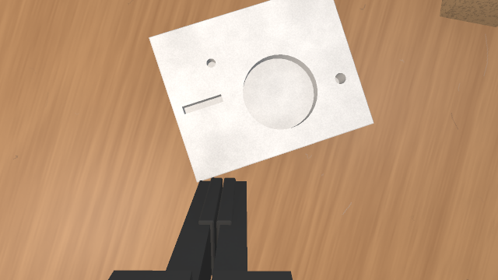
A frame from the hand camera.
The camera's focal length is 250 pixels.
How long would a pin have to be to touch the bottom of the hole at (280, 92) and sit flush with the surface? 0.008 metres
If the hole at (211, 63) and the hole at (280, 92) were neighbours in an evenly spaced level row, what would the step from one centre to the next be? 0.046 metres
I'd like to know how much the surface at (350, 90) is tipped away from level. 0°
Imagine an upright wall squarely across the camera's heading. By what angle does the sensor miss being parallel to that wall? 88°
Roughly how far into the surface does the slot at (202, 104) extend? 0.006 metres
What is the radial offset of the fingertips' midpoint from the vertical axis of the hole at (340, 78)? 0.099 metres
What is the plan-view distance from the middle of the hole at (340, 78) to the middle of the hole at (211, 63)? 0.081 metres
